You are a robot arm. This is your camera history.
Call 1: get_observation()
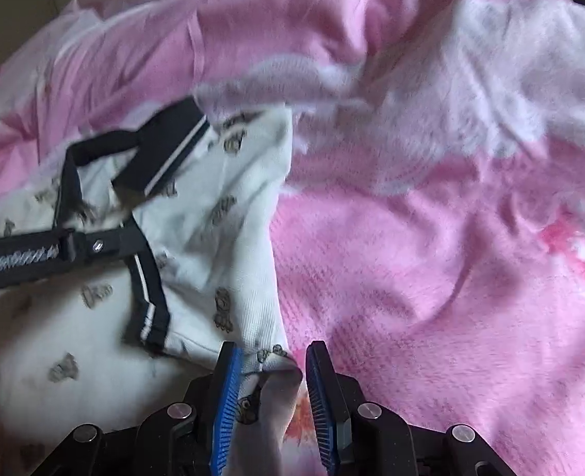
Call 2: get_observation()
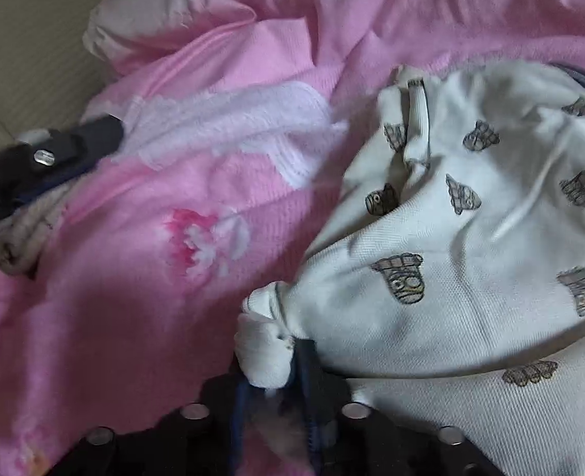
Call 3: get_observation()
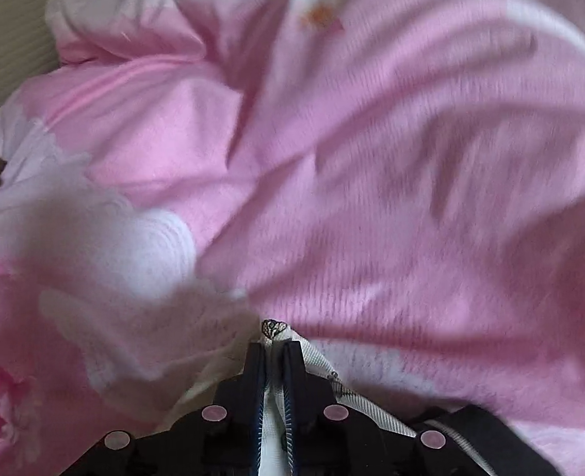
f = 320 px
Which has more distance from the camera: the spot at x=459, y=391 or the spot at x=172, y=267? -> The spot at x=172, y=267.
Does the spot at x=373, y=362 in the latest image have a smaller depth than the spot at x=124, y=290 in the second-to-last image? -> Yes.
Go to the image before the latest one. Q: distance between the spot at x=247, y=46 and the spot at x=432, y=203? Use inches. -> 12.1in.
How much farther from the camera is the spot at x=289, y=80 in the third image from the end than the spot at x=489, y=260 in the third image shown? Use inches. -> 3.1in.
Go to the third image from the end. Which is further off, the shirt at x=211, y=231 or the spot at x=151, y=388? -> The shirt at x=211, y=231.
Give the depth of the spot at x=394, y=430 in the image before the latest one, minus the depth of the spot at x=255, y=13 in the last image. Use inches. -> -6.7in.
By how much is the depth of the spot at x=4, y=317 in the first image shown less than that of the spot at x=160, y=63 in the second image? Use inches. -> 9.7in.
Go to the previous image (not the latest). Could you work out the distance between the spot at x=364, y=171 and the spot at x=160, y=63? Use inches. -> 15.9in.
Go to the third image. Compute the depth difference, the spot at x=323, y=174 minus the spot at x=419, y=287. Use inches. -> 2.6in.
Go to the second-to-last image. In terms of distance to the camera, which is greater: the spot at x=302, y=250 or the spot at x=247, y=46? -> The spot at x=247, y=46.
